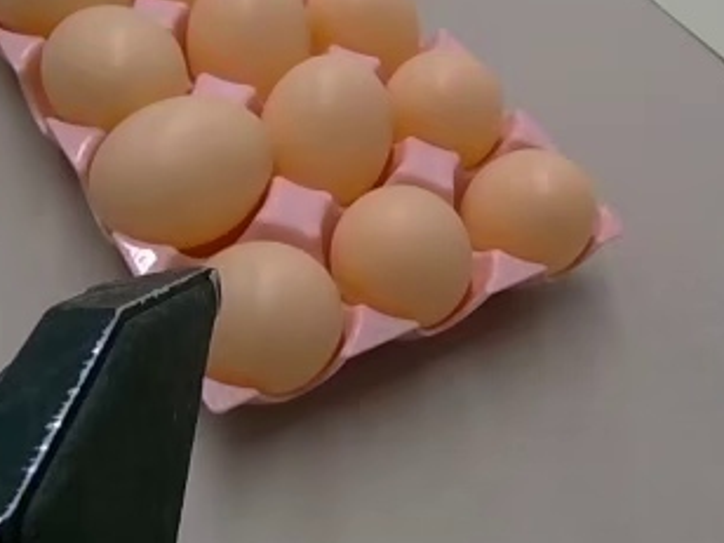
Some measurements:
Prompt: Okay, the surface at column 344, row 57 versus the surface at column 266, row 297: which one's closer to the camera?
Response: The surface at column 266, row 297.

Prompt: Given the surface at column 464, row 471 and the surface at column 144, row 66, return the one closer to the camera.
Response: The surface at column 464, row 471.

Prompt: Along the viewing direction, how far away is the surface at column 182, row 245?
Response: 9.8 in.

Prompt: Could you estimate how far the surface at column 193, row 156 is from the camera?
Response: 9.7 in.

Prompt: At what distance from the camera does the surface at column 95, row 71 appear?
Response: 10.6 in.

